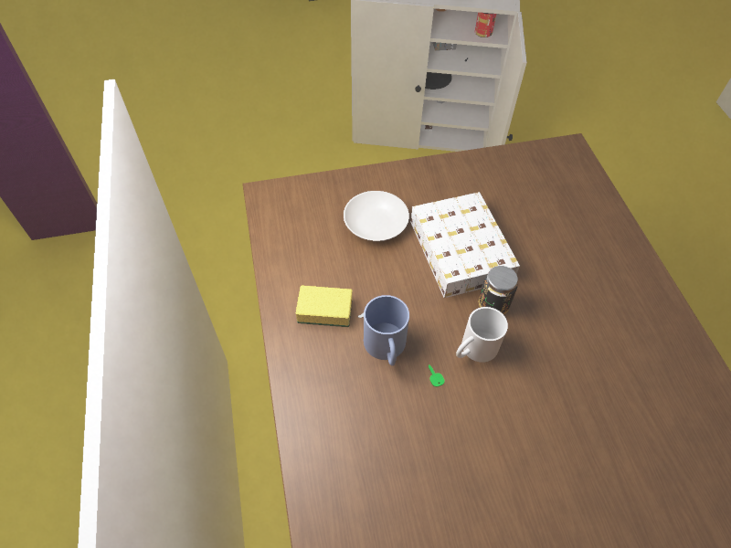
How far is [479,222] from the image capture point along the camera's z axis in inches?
53.05

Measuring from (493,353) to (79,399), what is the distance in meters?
1.63

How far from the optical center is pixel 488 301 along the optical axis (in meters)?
1.23

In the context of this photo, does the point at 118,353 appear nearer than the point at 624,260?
Yes

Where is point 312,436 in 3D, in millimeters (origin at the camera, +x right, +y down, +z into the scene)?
(-101, 306, 1116)

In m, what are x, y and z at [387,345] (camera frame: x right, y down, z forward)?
(0.044, 0.141, 1.159)

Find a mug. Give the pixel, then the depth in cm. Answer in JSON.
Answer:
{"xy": [485, 328], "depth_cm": 123.7}

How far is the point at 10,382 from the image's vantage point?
2174 mm

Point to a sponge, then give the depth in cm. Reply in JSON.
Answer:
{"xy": [324, 306], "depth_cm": 123.5}

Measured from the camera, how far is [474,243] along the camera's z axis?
4.305 ft

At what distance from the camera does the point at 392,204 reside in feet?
4.69

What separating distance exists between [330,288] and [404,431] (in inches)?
13.29

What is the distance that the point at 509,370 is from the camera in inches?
47.19

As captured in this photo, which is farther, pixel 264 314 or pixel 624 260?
pixel 624 260

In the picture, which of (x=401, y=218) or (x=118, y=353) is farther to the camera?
(x=401, y=218)

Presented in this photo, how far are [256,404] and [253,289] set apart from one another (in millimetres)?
503

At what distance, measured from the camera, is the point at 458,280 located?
4.115 feet

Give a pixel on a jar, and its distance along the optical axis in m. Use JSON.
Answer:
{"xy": [499, 289], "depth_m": 1.188}

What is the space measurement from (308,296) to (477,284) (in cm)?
36.8

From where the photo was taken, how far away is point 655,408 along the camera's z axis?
1.15 m
